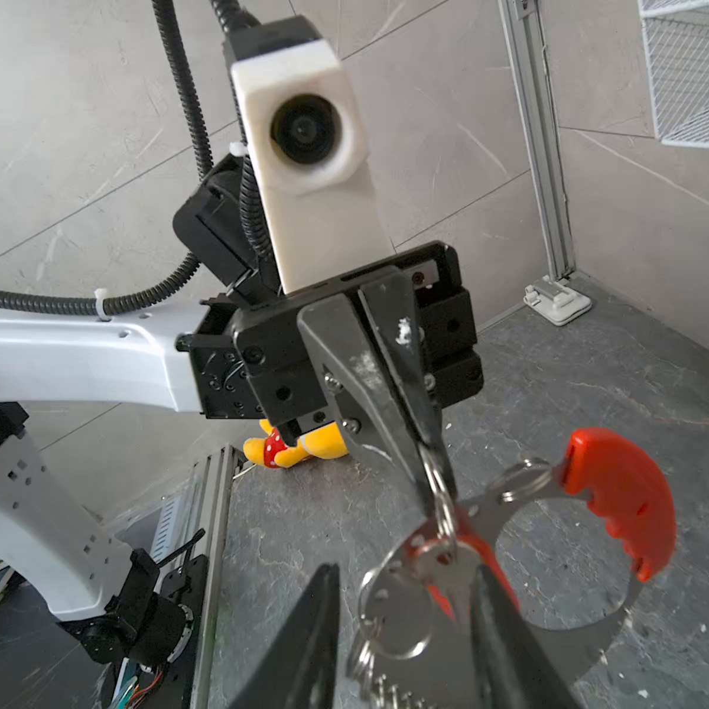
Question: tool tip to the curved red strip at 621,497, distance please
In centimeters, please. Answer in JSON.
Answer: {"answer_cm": 8.7}

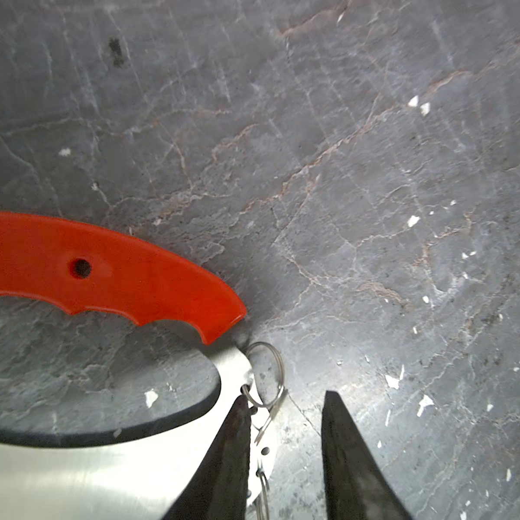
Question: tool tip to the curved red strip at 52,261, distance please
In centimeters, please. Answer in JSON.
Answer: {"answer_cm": 9.1}

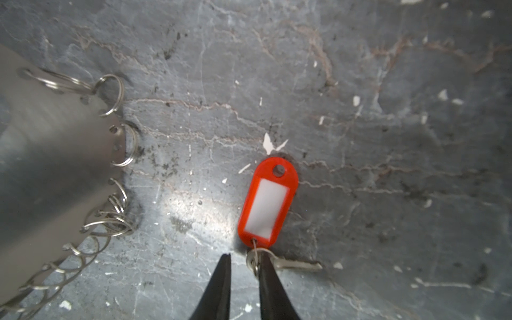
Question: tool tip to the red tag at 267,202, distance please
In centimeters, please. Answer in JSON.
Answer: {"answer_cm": 3.3}

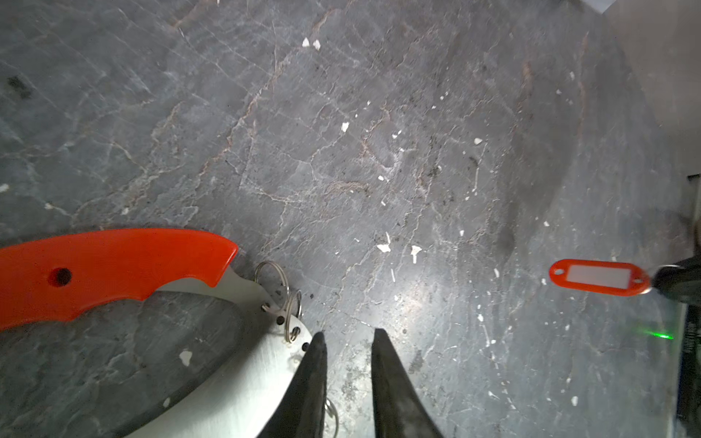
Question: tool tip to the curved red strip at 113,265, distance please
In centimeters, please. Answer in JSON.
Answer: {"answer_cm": 9.8}

